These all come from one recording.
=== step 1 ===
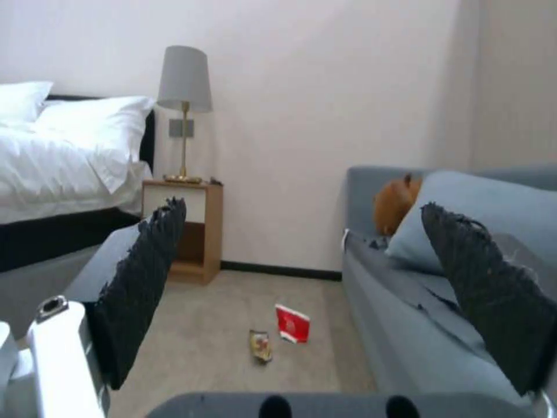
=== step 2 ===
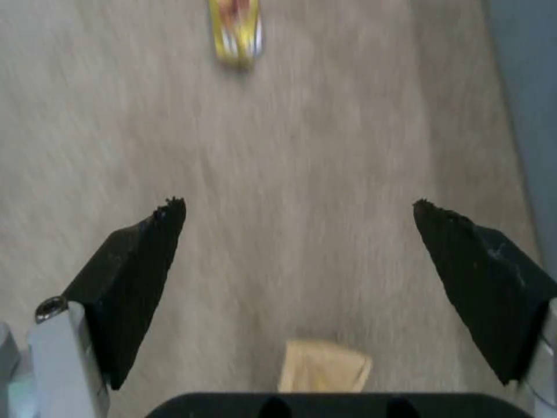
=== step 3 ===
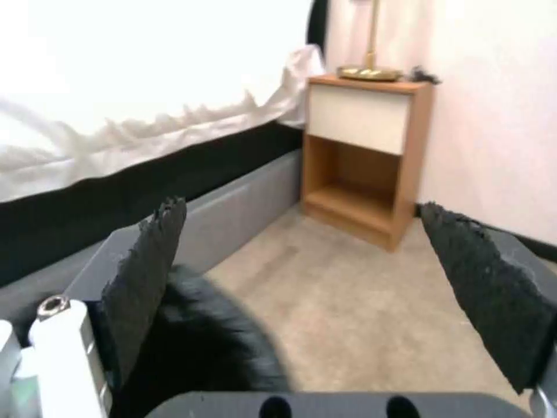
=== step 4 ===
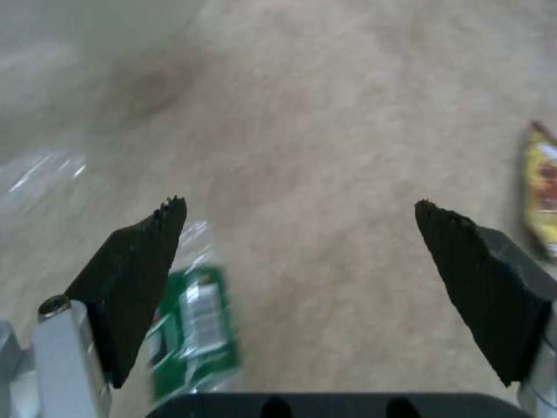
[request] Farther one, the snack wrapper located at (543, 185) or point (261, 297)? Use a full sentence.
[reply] Between the snack wrapper located at (543, 185) and point (261, 297), the object deeper in the scene is the snack wrapper located at (543, 185).
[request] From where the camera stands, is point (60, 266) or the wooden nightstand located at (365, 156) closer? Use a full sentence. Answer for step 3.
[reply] Comparing how far point (60, 266) and the wooden nightstand located at (365, 156) are from the camera, the nearer is point (60, 266).
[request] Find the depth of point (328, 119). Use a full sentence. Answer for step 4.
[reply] Looking through the camera, point (328, 119) is about 0.36 meters away.
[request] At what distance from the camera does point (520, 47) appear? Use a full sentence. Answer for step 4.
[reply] Measured from the camera, point (520, 47) is 0.53 meters away.
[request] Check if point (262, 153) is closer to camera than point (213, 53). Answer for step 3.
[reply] Nope
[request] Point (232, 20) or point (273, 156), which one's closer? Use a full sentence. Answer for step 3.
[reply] Of point (273, 156) and point (232, 20), the one in front from the camera's view is point (232, 20).
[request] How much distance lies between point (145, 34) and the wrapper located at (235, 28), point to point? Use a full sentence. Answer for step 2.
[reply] Measured point to point, point (145, 34) and the wrapper located at (235, 28) are 0.13 meters apart.
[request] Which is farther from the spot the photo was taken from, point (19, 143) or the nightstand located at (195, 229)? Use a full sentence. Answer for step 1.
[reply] For point (19, 143) versus the nightstand located at (195, 229), the deeper object is the nightstand located at (195, 229).
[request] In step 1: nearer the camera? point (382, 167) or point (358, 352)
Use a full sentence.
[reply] Of point (382, 167) and point (358, 352), the lower depth value goes to point (358, 352).
